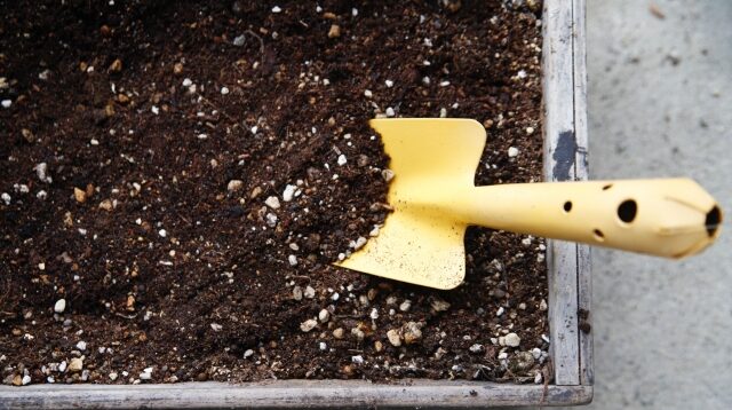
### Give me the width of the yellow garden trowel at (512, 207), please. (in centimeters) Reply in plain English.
Edge to edge, the yellow garden trowel at (512, 207) spans 9.0 cm.

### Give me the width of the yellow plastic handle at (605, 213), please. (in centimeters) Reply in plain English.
Width-wise, the yellow plastic handle at (605, 213) comes in at 2.9 cm.

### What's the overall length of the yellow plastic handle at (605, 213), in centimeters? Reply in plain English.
The real-world length of the yellow plastic handle at (605, 213) comes to approximately 11.4 cm.

